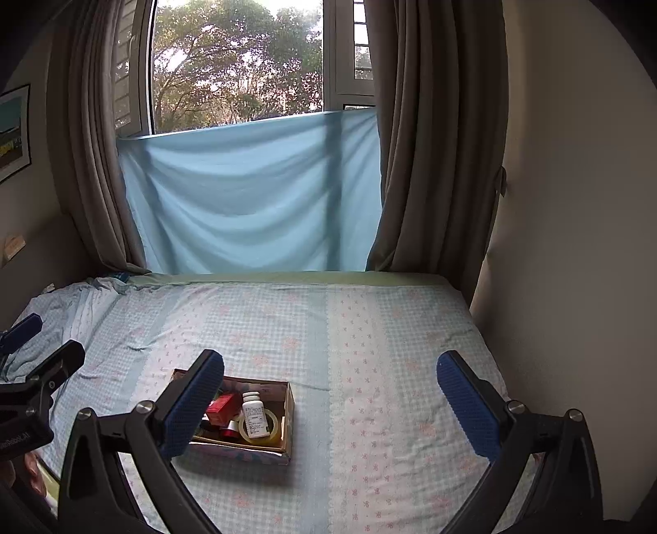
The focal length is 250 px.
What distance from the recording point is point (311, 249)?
1196mm

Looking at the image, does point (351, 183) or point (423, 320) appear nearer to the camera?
point (423, 320)

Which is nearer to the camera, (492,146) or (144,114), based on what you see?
(492,146)

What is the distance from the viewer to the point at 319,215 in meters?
1.099

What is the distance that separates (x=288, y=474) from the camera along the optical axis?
0.432 m

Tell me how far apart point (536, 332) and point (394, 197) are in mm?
676

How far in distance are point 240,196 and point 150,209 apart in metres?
0.541

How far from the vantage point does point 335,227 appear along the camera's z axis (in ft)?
3.726

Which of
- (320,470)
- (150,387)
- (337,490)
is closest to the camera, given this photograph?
(337,490)

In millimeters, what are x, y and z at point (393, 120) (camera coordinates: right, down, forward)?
(210, -524, 684)

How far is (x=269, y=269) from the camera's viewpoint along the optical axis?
1256mm

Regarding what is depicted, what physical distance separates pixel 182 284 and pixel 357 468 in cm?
93.7

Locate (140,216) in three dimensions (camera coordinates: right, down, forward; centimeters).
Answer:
(-103.6, -35.7, 105.9)

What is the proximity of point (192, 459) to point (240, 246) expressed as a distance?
96.7cm

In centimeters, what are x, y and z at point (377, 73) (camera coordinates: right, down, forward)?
(16.3, -69.9, 62.2)

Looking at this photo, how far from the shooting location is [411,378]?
627 mm

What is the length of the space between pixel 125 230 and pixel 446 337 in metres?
1.498

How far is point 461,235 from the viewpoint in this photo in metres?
0.929

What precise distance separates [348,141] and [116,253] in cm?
121.3

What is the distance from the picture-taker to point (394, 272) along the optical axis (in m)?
1.010

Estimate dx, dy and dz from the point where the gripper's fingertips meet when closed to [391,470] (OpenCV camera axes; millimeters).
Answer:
(137, 383, 304)

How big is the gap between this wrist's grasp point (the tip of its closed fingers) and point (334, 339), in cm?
63.3

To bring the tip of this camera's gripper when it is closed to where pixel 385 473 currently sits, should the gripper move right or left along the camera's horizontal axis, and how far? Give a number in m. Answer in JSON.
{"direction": "right", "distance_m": 0.122}

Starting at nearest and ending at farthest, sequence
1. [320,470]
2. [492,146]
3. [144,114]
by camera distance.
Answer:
[320,470] → [492,146] → [144,114]

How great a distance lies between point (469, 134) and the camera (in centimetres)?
67.4

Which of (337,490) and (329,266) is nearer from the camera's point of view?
(337,490)

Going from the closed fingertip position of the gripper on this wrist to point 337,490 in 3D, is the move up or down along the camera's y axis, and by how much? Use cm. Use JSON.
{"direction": "down", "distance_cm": 40.9}
